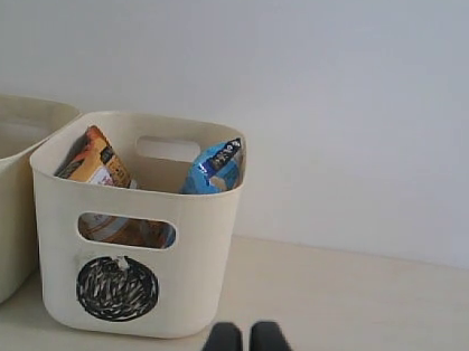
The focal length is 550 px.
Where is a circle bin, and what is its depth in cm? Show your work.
Position in the image: (174, 283)
Opposite edges: (37, 213), (231, 235)
Span in the image = sqrt((231 - 37)**2 + (235 - 213)**2) = 195 px
Actual span ~ 15.7 cm
Depth = focal length * actual span / span in the image = 550 * 15.7 / 195 = 44.3 cm
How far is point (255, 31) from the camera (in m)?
0.609
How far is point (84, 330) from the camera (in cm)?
48.5
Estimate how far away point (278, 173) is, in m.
0.675
